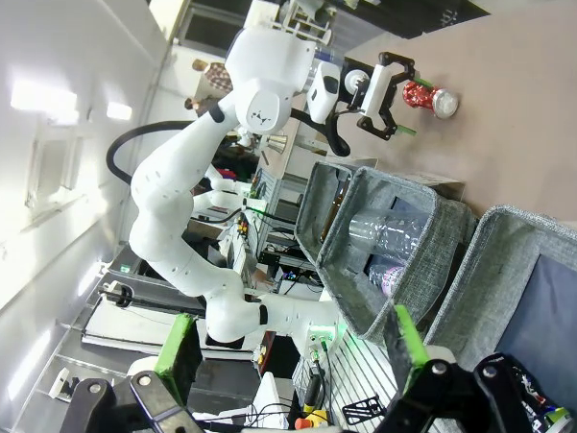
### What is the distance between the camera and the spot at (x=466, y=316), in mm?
360 millimetres.

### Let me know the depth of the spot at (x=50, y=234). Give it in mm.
2765 millimetres.

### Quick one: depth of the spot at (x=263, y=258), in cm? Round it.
257 centimetres.

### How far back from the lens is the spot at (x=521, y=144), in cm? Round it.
38 centimetres.

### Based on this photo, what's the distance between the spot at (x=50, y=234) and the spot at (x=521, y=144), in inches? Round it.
138 inches.

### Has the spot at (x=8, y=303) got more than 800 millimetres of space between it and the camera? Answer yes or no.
Yes.

